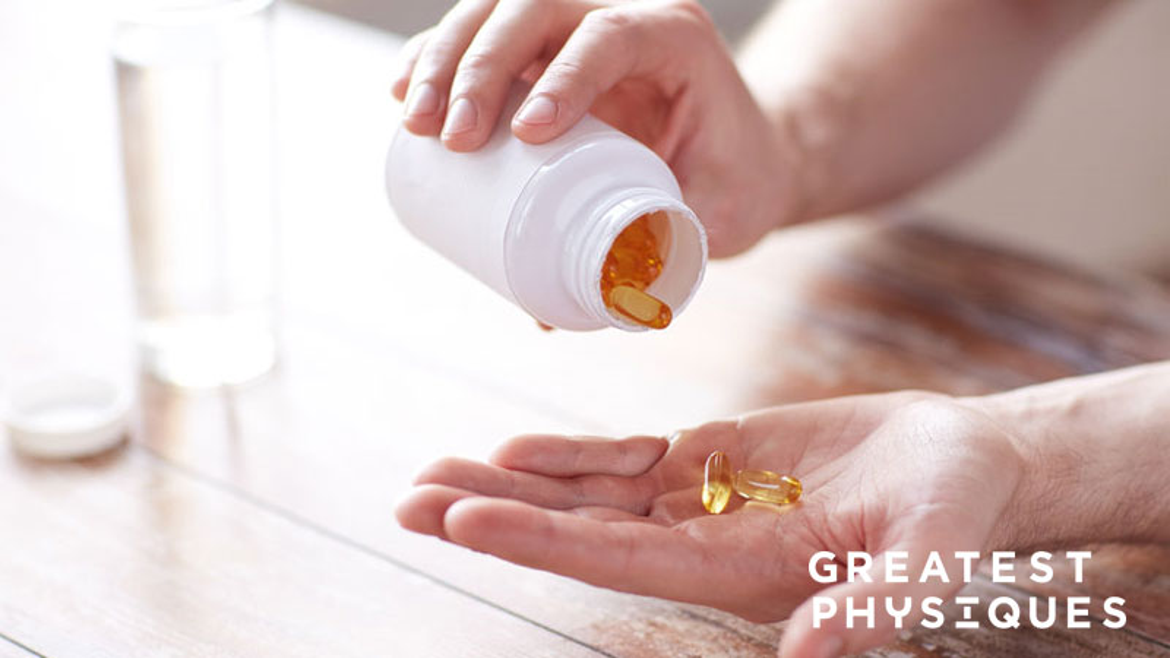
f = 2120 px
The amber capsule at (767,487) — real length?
2.0 cm.
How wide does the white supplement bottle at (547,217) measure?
5.9 cm.
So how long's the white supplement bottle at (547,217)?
9.5 cm.
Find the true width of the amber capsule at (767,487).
0.9 cm.
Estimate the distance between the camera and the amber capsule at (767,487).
63.4 cm.
